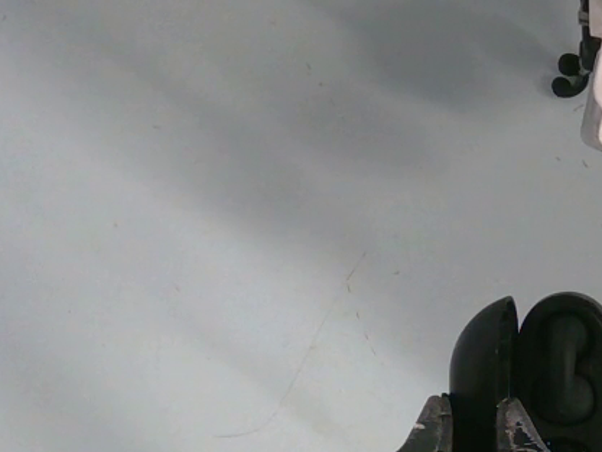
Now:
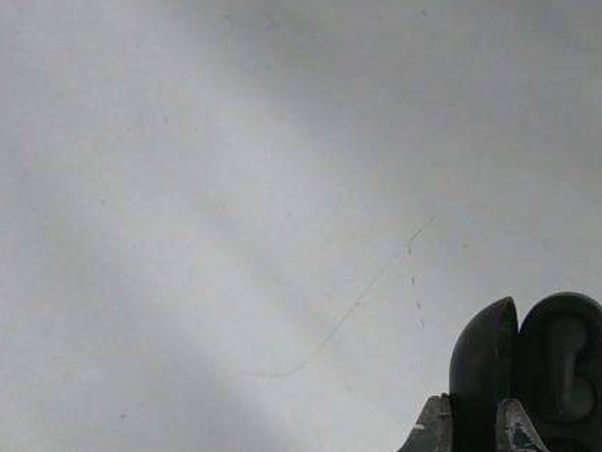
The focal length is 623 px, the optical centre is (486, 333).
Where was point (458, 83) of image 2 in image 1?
[362, 135]
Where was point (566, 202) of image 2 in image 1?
[478, 214]
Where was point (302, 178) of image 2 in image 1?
[242, 248]
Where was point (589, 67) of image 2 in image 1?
[471, 95]
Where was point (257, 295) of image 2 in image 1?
[219, 362]
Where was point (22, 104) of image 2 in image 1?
out of view
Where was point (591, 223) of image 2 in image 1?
[504, 226]
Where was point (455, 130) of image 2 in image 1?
[368, 175]
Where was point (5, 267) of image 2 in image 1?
out of view
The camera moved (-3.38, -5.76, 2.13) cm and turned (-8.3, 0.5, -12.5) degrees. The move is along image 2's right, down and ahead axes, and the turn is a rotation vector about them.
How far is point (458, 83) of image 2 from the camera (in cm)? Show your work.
Same point in image 1: (362, 135)
Lens distortion: small
With the camera's turn undone = (362, 135) rotated by (8.3, -0.5, 12.5) degrees = (407, 5)
Disparity in y = 5 − 83 = -78 px
Pixels from centre = 5 − 333 = -328 px
Depth = (focal length × move down − pixels from centre × move ahead) / disparity = (623 × (-5.76) − (-328) × 2.13) / (-78) = (-3588.48 − (-698.64)) / (-78) = -2889.84 / (-78) = 37.0 cm
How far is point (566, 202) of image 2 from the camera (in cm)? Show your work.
Same point in image 1: (478, 214)
Lens distortion: small
With the camera's turn undone = (478, 214) rotated by (8.3, -0.5, 12.5) degrees = (509, 118)
Disparity in y = 118 − 202 = -84 px
Pixels from centre = 118 − 333 = -215 px
Depth = (focal length × move down − pixels from centre × move ahead) / disparity = (623 × (-5.76) − (-215) × 2.13) / (-84) = (-3588.48 − (-457.95)) / (-84) = -3130.53 / (-84) = 37.3 cm
